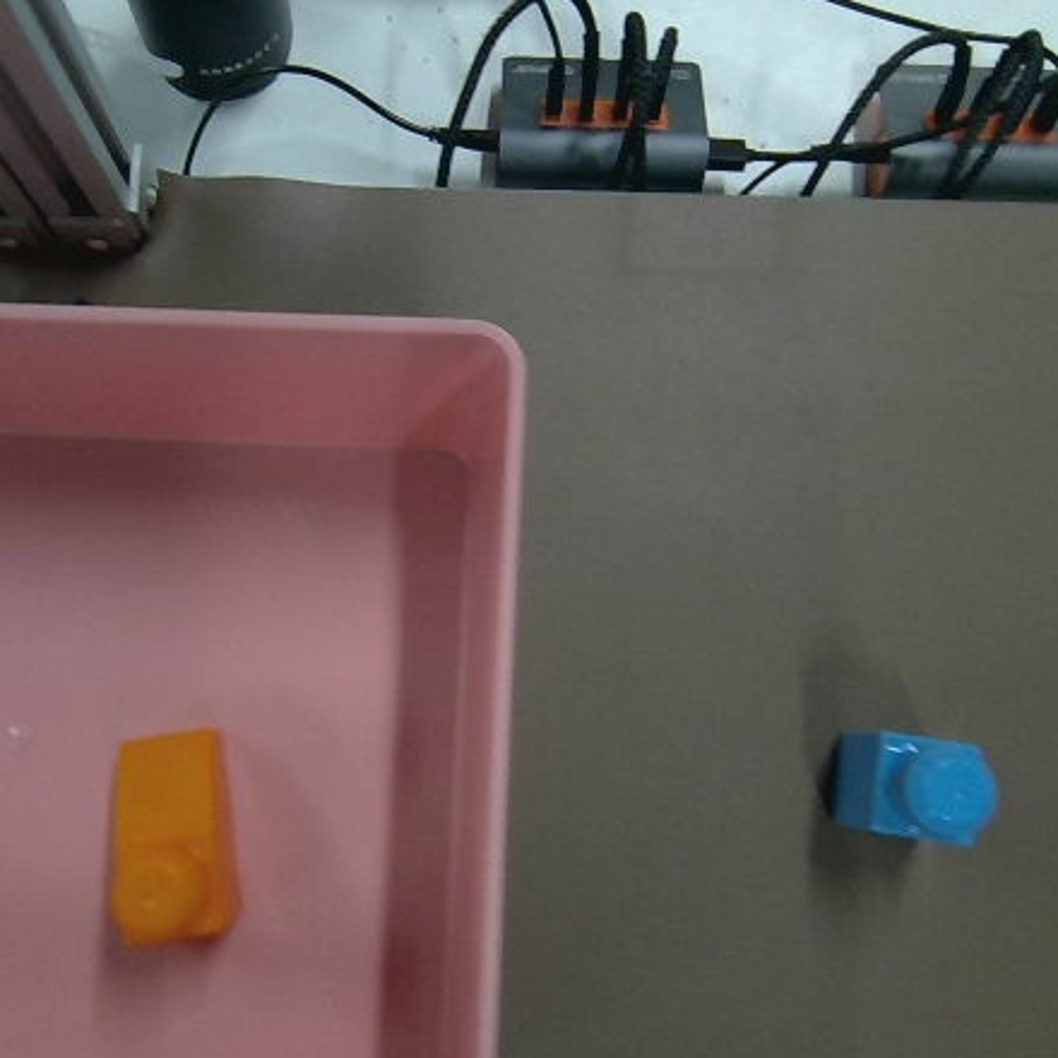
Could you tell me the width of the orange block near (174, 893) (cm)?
4 cm
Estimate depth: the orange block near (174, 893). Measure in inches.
It's 13 in away.
